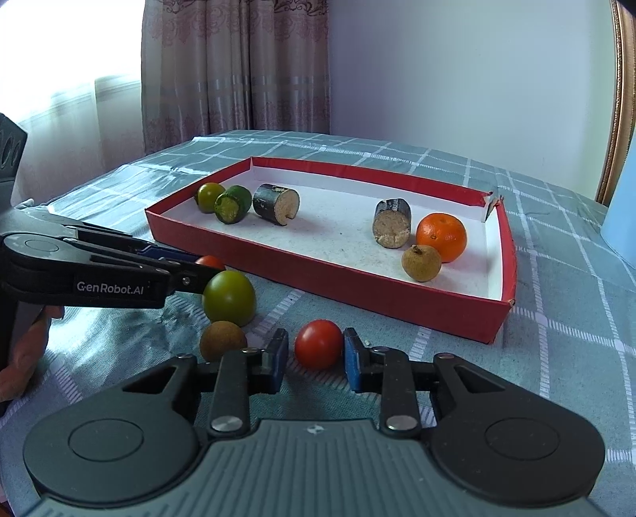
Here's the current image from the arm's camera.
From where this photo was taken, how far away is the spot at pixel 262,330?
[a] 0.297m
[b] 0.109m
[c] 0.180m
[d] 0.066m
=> c
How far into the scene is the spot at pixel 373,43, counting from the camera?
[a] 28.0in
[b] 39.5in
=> b
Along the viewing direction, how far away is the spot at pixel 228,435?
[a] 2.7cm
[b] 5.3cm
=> b
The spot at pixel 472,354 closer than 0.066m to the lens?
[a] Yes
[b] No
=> b
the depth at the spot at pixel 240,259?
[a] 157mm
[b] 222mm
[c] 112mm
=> b
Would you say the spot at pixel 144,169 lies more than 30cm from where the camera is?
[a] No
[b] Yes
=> b
